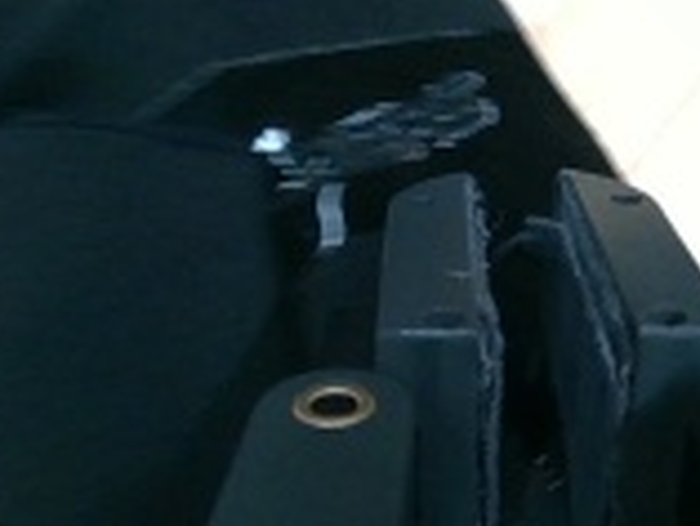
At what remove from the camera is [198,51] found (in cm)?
11.4

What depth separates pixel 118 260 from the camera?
0.349ft

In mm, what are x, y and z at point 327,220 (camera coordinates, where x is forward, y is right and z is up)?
(109, -2, 5)

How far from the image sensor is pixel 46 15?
11.4 centimetres

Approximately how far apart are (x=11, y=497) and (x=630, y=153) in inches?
3.37

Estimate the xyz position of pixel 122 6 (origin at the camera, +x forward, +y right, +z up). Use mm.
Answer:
(115, -26, 30)

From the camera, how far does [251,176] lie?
0.110 m

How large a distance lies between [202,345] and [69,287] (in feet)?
0.050

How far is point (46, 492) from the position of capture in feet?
0.324

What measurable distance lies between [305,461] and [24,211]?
54 millimetres

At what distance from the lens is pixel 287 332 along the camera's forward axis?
105 mm

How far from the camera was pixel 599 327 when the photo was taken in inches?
3.39

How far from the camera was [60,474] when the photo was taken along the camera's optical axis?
9.9 cm

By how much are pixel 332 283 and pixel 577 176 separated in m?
0.029

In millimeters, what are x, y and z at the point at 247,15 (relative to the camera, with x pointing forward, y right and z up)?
(116, -12, 29)

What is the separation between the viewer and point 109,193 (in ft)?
0.357
